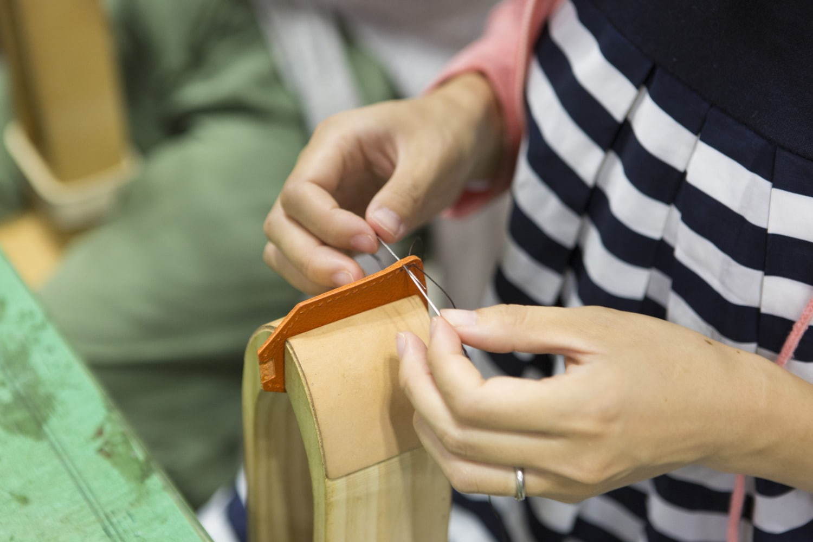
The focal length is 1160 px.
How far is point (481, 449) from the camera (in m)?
0.440
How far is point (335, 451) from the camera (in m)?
0.455
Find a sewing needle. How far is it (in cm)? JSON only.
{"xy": [413, 278], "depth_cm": 48.4}
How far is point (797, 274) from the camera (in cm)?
50.7
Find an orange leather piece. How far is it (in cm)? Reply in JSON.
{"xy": [336, 311], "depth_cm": 48.2}
